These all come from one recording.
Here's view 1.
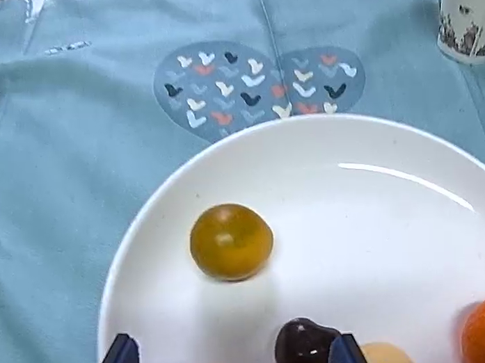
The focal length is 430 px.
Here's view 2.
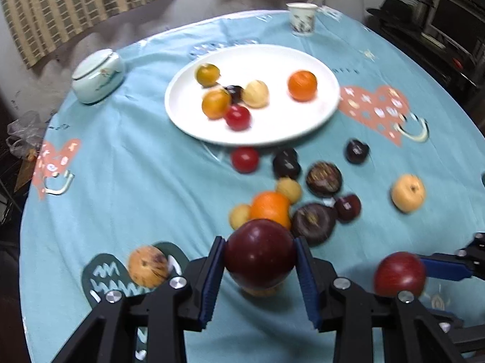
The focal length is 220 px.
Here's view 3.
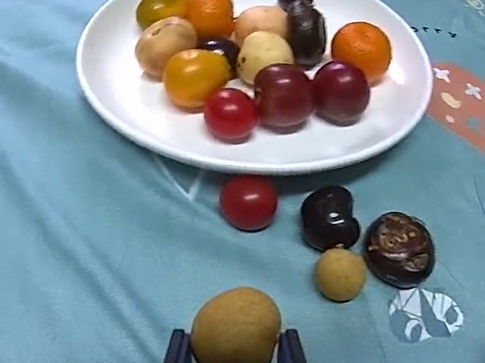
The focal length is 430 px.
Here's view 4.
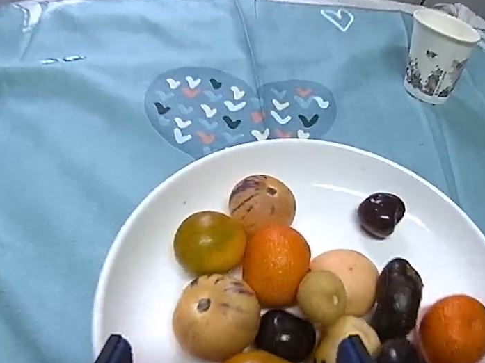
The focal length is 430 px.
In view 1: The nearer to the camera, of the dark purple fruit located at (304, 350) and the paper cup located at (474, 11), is the dark purple fruit.
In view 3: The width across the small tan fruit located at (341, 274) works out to 27 millimetres.
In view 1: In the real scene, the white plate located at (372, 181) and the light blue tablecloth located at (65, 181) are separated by 199 millimetres, point to point.
